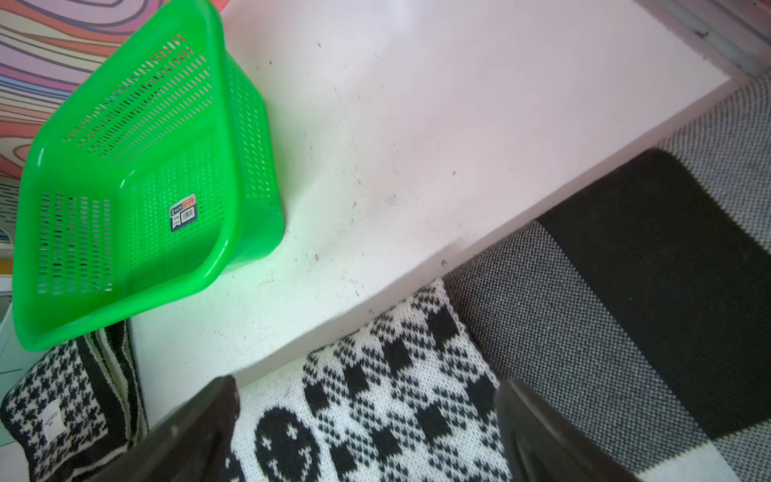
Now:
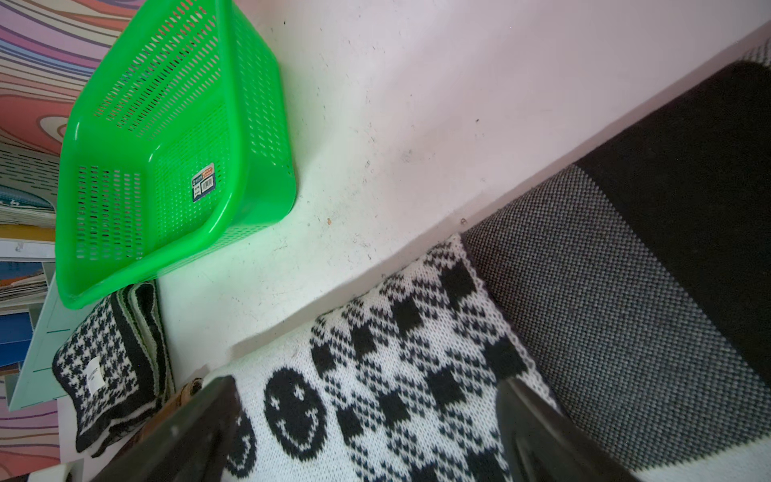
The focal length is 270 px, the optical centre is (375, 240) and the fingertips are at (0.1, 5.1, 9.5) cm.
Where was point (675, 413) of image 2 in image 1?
[621, 435]
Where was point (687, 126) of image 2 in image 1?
[620, 197]
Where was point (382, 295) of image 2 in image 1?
[373, 336]
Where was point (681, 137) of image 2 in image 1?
[616, 206]
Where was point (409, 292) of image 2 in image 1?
[399, 333]
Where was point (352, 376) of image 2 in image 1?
[346, 414]
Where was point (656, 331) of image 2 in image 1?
[604, 365]
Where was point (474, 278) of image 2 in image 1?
[457, 322]
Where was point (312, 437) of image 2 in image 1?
[305, 475]
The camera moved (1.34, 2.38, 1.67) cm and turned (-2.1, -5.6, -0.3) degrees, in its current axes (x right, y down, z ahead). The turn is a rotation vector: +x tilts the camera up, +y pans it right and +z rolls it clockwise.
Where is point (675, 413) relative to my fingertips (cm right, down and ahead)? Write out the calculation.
Same point in image 1: (621, 435)
Lens distortion: small, but non-square pixels can throw off triangulation
Estimated depth: about 13.3 cm
Right of the camera: about 14.8 cm
Down from the camera: about 8.0 cm
Offset = (right, down, depth) - fingertips = (14.8, 8.0, 13.3) - (0.1, 5.1, 9.5) = (14.7, 2.9, 3.8) cm
If I closed now, would that point be between the fingertips? no
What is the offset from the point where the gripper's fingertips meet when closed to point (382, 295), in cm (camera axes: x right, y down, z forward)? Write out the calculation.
Same point in image 1: (373, 336)
Lens distortion: small, but non-square pixels can throw off triangulation
Estimated depth: about 19.1 cm
Right of the camera: about 0.5 cm
Down from the camera: about 3.6 cm
Offset = (right, down, depth) - fingertips = (0.5, 3.6, 19.1) - (0.1, 5.1, 9.5) = (0.4, -1.5, 9.6) cm
If I closed now, would that point be between the fingertips? no
